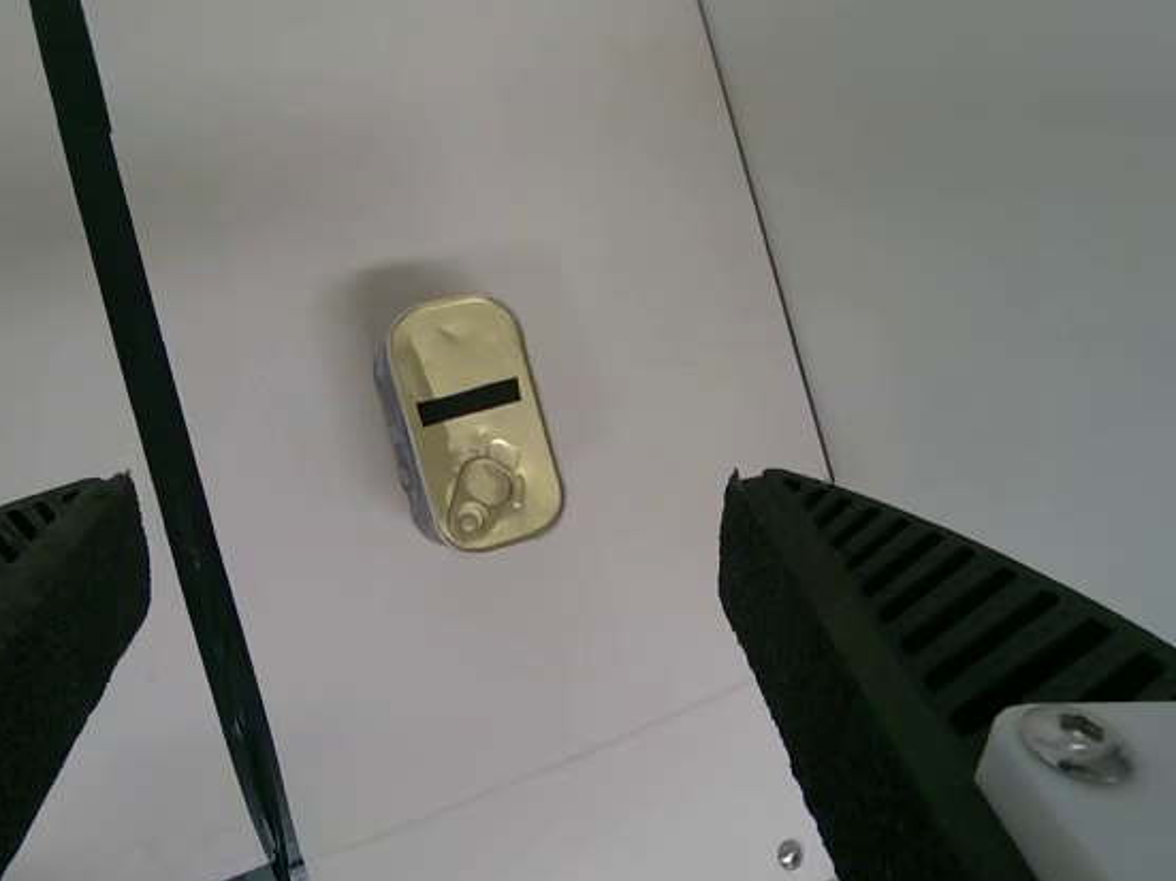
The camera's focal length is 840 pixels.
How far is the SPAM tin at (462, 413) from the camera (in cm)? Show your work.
True size ≈ 9.9 cm
Endpoints: (432, 302), (500, 547)
Size in pixels = √((500 - 432)² + (547 - 302)²) = 254 px
Depth = focal length × true size / size in pixels = 840 × 9.9 / 254 = 32.7 cm
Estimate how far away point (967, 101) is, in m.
0.324
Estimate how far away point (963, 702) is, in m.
0.070
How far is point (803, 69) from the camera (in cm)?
39.2
